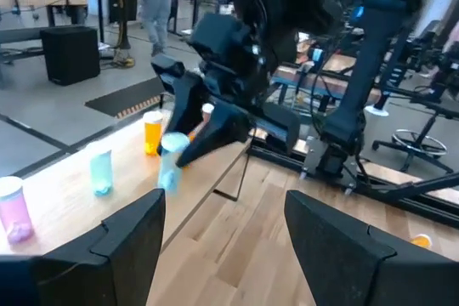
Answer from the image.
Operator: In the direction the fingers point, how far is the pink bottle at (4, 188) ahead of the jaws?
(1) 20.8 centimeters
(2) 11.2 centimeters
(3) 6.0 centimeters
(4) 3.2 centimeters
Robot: (2)
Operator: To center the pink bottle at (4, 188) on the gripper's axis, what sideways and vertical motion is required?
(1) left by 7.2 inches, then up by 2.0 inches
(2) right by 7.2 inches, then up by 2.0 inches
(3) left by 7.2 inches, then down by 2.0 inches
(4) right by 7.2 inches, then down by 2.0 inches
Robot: (3)
